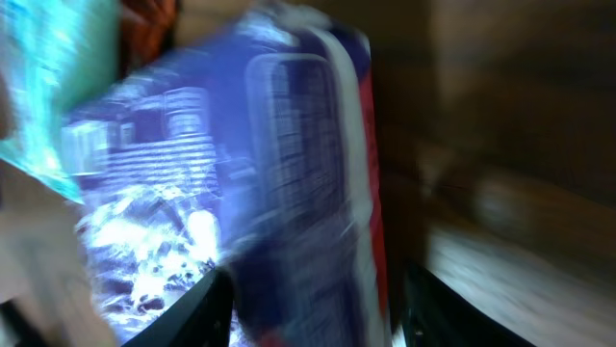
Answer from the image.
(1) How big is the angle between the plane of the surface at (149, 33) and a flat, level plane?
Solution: ~58°
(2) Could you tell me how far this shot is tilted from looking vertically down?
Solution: ~35°
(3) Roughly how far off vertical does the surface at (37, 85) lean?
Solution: ~63°
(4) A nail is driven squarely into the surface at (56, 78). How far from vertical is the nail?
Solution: ~49°
